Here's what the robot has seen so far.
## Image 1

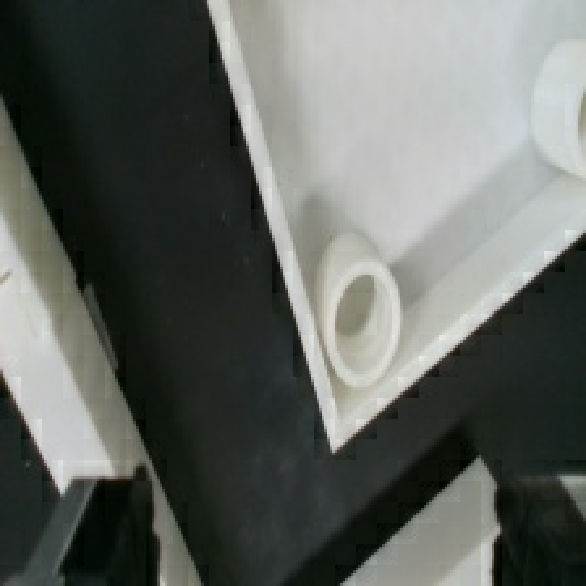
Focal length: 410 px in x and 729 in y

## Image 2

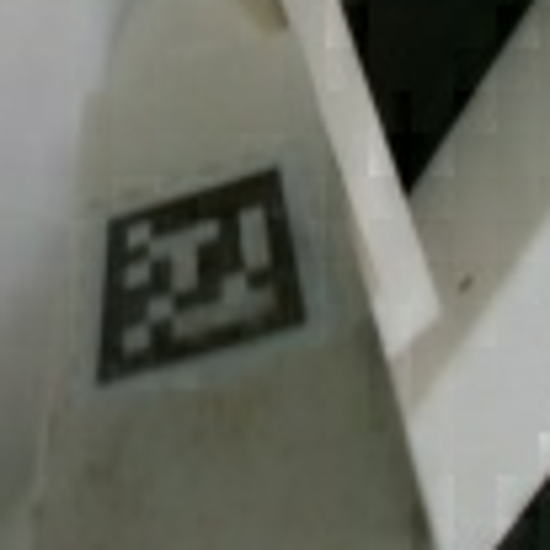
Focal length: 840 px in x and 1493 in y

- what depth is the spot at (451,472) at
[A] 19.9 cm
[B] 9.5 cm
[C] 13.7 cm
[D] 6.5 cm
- [C] 13.7 cm
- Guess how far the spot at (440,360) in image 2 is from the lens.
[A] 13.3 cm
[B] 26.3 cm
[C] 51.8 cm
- [A] 13.3 cm
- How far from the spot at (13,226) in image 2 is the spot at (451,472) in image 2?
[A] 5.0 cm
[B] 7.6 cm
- [B] 7.6 cm
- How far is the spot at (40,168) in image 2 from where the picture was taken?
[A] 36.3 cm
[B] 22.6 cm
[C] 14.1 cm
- [C] 14.1 cm
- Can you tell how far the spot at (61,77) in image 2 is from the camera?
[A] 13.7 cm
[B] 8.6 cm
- [A] 13.7 cm
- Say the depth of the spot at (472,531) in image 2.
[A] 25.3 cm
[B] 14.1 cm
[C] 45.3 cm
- [B] 14.1 cm
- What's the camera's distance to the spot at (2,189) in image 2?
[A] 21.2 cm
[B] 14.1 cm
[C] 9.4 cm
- [B] 14.1 cm
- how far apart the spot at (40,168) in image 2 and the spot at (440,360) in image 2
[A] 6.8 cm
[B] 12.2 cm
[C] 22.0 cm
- [A] 6.8 cm
